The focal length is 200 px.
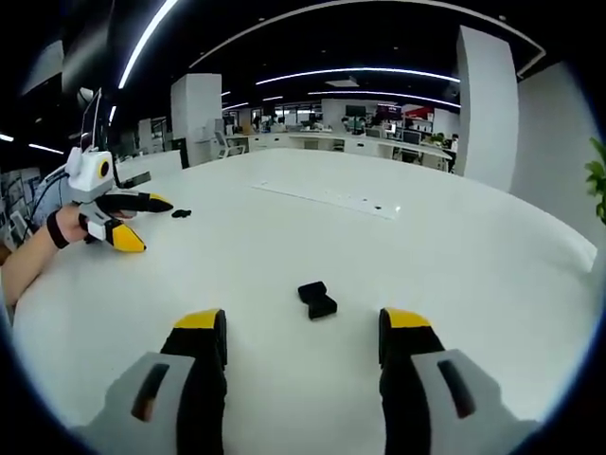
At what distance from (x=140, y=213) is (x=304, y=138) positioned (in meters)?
2.586

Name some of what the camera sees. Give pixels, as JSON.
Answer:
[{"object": "pillar", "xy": [489, 104]}]

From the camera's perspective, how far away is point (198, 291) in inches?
5.92

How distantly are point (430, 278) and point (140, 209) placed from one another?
0.423 metres

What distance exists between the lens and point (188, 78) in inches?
112.40

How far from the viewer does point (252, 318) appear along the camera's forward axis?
13.1 centimetres

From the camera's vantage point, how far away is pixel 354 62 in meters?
3.096

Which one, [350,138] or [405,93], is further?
[405,93]

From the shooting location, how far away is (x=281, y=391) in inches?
3.37

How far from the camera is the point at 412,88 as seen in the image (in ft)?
11.745

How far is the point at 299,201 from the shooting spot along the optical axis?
1.032 feet

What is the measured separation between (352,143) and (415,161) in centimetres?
201.6

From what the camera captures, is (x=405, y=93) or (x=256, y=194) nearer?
(x=256, y=194)

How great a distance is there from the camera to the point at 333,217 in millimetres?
267

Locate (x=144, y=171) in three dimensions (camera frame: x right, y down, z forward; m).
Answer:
(-1.527, -0.551, 1.455)

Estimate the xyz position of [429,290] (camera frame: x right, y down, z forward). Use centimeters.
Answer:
(11.3, 5.6, 14.5)

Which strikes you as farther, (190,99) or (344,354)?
(190,99)

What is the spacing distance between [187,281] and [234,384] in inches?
4.24
